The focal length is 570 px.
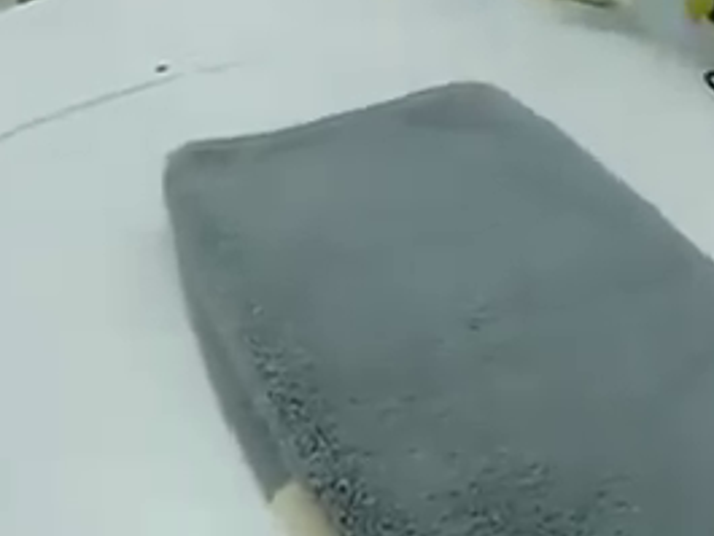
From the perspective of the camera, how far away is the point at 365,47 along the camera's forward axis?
423mm

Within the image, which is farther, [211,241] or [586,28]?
[586,28]

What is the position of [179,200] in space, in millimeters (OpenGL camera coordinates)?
(-74, 30, -229)

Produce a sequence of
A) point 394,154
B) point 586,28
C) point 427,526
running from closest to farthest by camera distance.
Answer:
point 427,526, point 394,154, point 586,28

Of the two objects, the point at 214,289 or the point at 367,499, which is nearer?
the point at 367,499

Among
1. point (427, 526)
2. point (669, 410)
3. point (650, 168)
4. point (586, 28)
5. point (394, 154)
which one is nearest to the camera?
point (427, 526)

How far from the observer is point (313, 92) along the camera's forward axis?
0.347 meters

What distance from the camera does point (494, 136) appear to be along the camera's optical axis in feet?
0.853

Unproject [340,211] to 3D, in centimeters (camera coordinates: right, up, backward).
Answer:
(-0.6, 2.1, -21.2)

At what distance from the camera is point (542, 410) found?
0.474ft

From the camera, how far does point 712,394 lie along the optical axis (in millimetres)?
149

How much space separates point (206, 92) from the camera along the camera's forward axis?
0.352m

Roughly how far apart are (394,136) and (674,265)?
0.438ft

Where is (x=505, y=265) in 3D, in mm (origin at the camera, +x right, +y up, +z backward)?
(50, 1, -190)

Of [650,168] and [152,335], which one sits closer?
[152,335]

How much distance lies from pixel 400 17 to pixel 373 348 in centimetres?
42.5

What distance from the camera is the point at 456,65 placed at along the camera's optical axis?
0.396m

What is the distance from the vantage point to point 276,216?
0.690 ft

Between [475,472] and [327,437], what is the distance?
38mm

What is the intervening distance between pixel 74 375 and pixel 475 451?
13.6cm

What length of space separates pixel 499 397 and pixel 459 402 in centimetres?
1.2

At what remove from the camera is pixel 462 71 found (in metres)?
0.388

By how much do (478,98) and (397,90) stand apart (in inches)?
2.94
